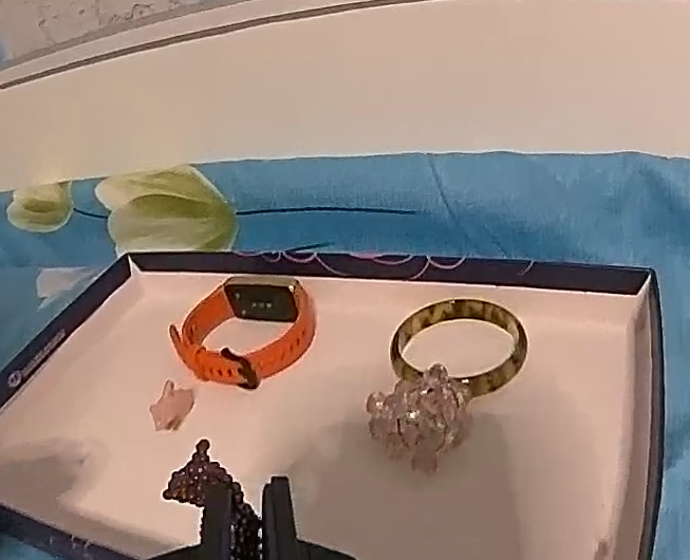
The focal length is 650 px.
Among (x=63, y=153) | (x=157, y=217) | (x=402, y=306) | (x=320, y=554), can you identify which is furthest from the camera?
(x=63, y=153)

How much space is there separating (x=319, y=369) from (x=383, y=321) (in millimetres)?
42

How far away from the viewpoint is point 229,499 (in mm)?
110

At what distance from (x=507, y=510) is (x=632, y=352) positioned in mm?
102

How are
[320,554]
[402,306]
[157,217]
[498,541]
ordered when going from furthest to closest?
[157,217] → [402,306] → [498,541] → [320,554]

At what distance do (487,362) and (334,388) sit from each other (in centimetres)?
6.9

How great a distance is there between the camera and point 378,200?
385 mm

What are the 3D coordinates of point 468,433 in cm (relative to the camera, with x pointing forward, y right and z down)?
(24.6, 4.9, 5.9)

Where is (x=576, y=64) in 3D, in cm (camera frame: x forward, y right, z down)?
(32.3, 12.7, -11.7)

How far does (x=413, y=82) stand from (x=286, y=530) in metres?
0.312

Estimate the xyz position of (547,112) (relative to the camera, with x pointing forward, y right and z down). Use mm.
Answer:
(344, 115, -94)

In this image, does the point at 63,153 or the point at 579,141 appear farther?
the point at 63,153

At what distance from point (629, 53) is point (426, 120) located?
12.7 centimetres

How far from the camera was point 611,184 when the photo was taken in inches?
13.00

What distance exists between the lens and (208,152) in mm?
444

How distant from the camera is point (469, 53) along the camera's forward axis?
343mm

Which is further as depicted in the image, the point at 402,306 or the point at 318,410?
the point at 402,306

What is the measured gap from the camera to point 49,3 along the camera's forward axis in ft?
1.359

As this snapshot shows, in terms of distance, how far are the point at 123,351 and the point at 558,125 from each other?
0.899 feet

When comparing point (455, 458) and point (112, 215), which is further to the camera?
point (112, 215)

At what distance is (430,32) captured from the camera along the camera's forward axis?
345 mm

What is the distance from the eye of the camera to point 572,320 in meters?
0.288

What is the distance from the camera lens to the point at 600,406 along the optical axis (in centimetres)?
24.6
